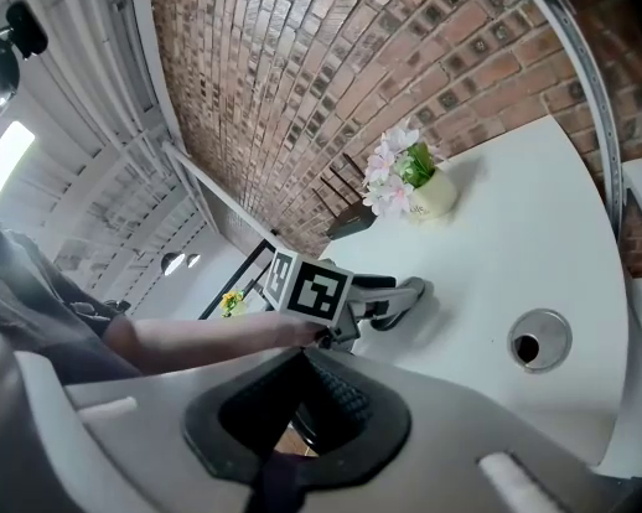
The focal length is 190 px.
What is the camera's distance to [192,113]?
1006 mm

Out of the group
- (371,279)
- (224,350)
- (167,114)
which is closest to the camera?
(224,350)

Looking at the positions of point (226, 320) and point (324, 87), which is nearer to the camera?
point (226, 320)

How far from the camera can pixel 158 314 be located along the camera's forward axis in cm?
341.9

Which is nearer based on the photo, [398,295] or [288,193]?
[398,295]

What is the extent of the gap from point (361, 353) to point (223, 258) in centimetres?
447.9

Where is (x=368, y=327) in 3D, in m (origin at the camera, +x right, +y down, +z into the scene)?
(0.085, 0.125, 0.314)

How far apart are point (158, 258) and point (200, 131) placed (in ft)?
12.45

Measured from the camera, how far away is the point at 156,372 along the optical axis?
168 mm

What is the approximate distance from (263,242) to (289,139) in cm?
135.2

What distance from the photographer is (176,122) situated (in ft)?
4.02

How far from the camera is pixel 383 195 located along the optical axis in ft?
1.07

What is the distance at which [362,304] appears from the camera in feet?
0.69

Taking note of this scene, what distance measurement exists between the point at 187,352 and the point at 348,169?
2.666 feet

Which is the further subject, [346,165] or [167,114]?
[167,114]

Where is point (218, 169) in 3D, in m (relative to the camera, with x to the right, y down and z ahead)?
(-1.019, -0.888, 1.619)

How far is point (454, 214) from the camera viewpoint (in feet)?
1.06

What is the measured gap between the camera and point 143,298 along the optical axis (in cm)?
332.1

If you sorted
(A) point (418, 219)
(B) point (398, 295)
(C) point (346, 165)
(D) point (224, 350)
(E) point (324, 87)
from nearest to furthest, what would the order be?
(D) point (224, 350) < (B) point (398, 295) < (A) point (418, 219) < (E) point (324, 87) < (C) point (346, 165)

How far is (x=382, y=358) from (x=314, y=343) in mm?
105

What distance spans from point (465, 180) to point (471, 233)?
18.3 cm

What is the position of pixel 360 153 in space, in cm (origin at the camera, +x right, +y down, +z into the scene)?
(15.5, -39.7, 66.3)

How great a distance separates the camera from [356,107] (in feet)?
1.68
